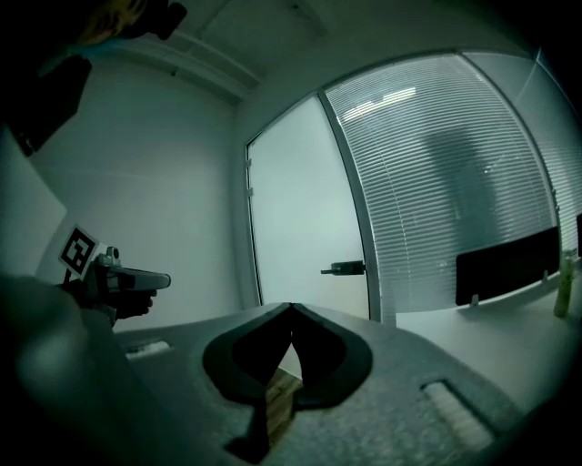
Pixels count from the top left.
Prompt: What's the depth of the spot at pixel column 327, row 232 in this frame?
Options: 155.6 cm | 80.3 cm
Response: 80.3 cm

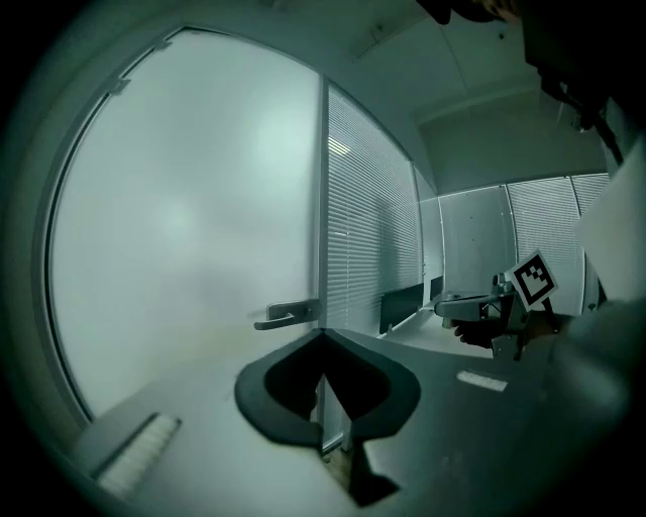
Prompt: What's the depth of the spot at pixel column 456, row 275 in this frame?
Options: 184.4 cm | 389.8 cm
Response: 184.4 cm

